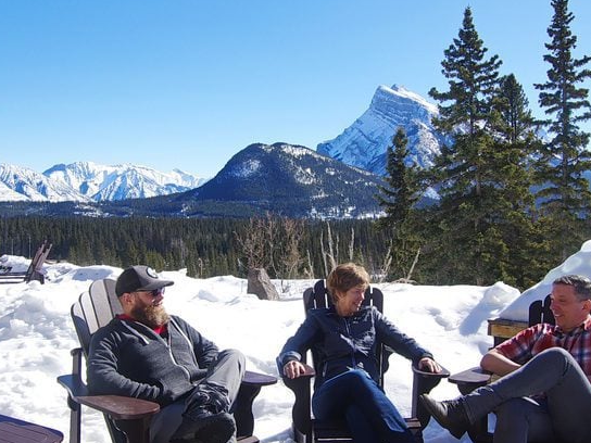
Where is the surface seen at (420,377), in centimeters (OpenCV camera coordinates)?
(64, 80, 300)

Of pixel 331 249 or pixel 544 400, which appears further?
pixel 331 249

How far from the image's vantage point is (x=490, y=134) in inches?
706

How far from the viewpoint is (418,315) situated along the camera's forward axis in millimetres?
6140

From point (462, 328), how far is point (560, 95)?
61.8 feet

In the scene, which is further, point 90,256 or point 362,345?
point 90,256

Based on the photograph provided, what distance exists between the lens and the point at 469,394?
2616mm

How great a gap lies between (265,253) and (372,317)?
34.4 feet

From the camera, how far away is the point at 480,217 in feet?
53.9

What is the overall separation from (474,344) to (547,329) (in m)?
2.28

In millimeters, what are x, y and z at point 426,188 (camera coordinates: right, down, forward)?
(4210, -1052, 19082)

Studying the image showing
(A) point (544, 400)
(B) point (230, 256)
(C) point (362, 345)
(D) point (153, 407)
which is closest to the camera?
(D) point (153, 407)

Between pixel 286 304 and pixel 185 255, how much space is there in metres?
68.3

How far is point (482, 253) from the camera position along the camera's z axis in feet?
51.1

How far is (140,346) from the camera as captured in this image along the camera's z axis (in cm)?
282

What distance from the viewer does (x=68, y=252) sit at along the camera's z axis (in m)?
74.7

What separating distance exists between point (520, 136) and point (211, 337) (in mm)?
17780

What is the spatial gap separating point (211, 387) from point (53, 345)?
259 cm

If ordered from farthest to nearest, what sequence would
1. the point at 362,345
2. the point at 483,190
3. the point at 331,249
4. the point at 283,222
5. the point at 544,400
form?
the point at 483,190
the point at 283,222
the point at 331,249
the point at 362,345
the point at 544,400

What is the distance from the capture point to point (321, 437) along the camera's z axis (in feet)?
9.06

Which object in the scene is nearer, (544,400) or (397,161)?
(544,400)

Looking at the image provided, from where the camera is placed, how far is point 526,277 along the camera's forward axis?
15.7 metres

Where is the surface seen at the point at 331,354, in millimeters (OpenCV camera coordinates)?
(205, 751, 3300)
